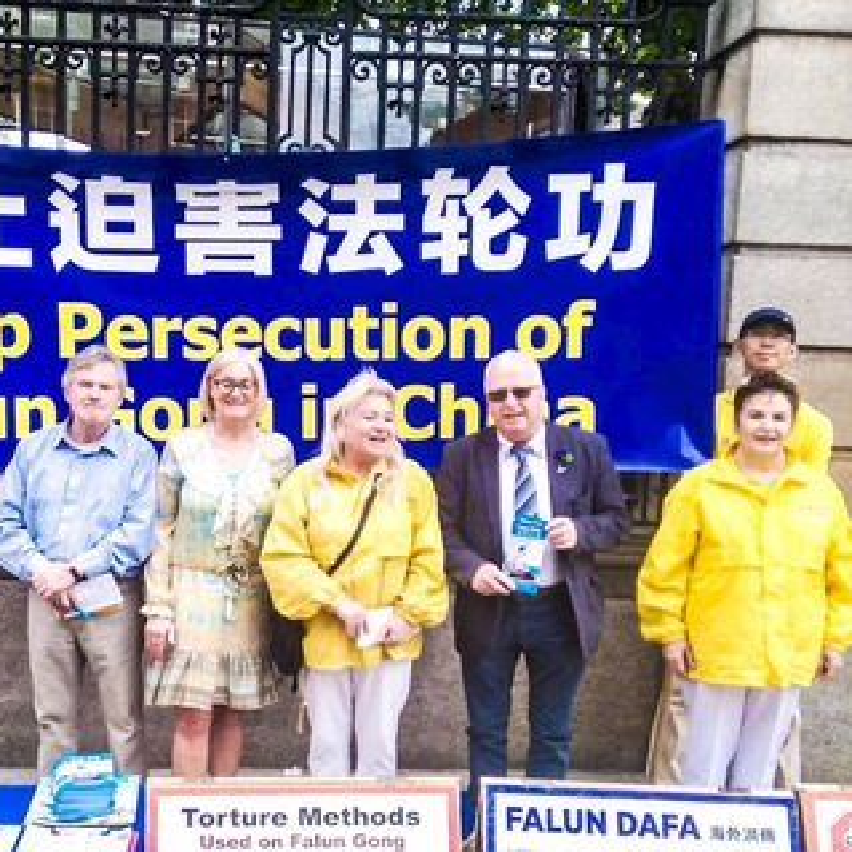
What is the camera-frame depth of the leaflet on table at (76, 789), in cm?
268.0
